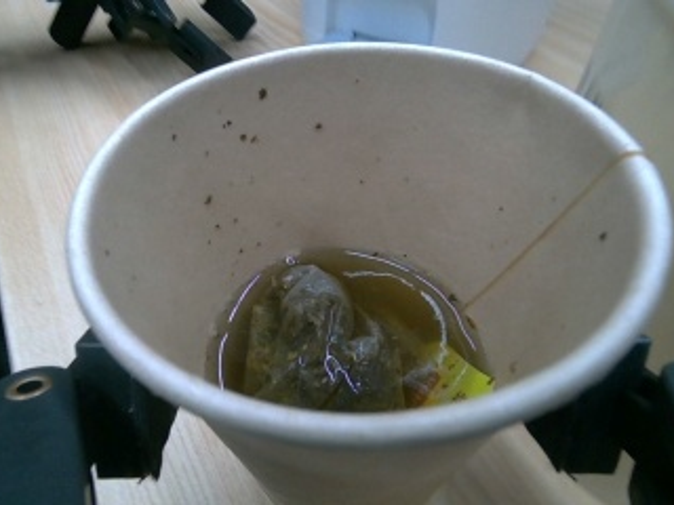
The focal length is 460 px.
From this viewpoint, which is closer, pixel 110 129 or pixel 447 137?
pixel 447 137

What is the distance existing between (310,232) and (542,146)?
0.07 metres

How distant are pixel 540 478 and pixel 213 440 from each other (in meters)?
0.11

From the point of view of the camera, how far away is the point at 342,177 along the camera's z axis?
114mm

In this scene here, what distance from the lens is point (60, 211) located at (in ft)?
0.72

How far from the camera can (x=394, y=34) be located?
292 mm

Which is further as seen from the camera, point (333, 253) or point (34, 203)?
point (34, 203)

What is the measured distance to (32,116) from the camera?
0.896 feet

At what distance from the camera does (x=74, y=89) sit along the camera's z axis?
0.30 meters

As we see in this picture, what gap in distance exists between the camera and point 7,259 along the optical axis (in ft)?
0.65

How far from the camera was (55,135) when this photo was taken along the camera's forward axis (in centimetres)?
26.1

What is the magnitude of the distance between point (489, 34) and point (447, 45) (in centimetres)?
2.6

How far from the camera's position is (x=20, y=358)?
0.17m

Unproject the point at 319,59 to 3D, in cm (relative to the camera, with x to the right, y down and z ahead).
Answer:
(-0.4, -3.8, 9.1)

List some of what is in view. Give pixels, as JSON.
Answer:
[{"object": "wet tea bag", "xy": [314, 341]}]

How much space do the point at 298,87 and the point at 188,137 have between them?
2.5 centimetres

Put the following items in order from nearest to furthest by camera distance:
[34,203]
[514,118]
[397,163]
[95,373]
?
[95,373] < [514,118] < [397,163] < [34,203]

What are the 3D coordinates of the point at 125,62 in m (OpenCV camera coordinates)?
(-0.158, -0.142, 0.326)
